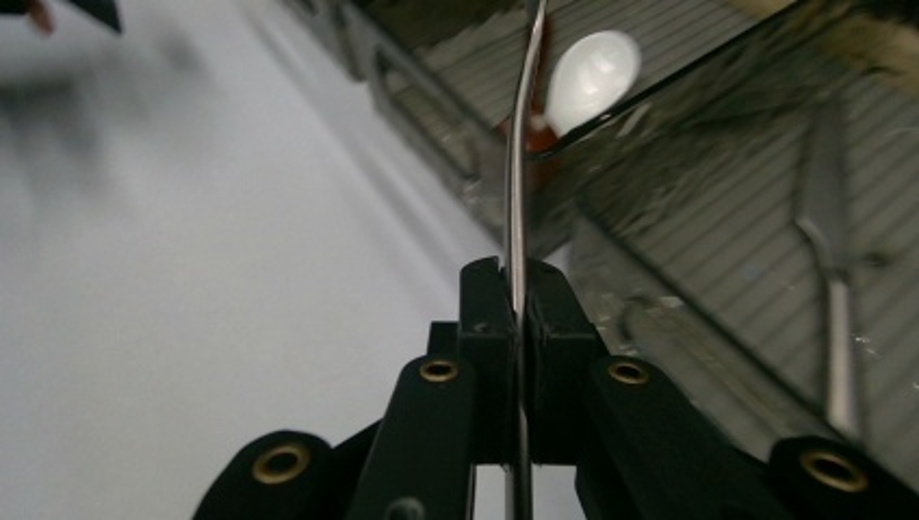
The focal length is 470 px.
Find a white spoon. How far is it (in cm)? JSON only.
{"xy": [594, 74], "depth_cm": 26.4}
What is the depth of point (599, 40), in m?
0.269
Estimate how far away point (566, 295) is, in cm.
8.5
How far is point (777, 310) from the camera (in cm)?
20.3
